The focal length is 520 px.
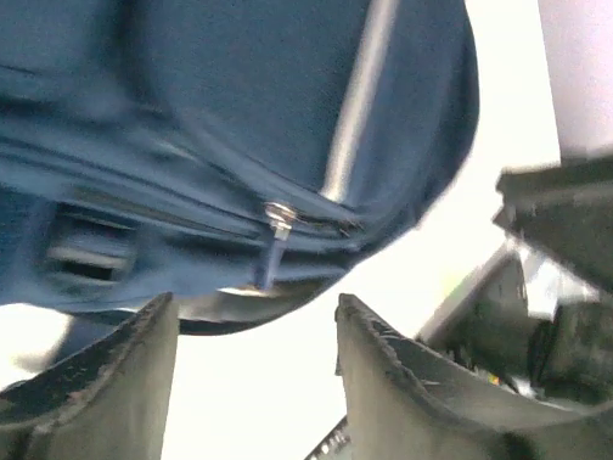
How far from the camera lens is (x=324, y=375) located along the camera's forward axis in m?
0.37

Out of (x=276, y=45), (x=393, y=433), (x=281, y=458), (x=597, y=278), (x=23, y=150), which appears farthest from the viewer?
(x=281, y=458)

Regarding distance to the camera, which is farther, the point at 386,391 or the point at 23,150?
the point at 23,150

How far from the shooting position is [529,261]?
568 mm

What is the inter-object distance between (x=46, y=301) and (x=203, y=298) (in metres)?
0.07

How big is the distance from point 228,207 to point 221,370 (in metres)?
0.14

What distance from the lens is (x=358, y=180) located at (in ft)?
0.79

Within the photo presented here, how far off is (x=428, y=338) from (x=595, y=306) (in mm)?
126

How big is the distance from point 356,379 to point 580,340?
0.35 m

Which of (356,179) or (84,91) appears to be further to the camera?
(356,179)

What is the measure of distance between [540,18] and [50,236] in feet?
1.85

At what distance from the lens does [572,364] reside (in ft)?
1.30

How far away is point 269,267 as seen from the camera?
0.801 feet

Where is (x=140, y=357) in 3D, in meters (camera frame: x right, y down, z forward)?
(-0.032, 0.024, 0.096)

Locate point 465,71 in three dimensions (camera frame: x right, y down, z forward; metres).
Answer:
(0.090, -0.091, 0.310)

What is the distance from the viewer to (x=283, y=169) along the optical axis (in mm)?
208

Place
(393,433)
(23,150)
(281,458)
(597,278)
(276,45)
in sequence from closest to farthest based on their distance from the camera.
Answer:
(393,433) → (23,150) → (276,45) → (597,278) → (281,458)

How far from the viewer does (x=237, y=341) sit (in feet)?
1.04

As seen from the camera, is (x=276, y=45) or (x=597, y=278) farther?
(x=597, y=278)

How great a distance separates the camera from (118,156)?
0.17m

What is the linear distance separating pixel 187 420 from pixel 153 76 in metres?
0.20

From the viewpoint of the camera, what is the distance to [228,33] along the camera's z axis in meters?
0.18

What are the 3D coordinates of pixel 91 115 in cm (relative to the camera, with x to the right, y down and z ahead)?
(-6.8, -3.6, 16.1)
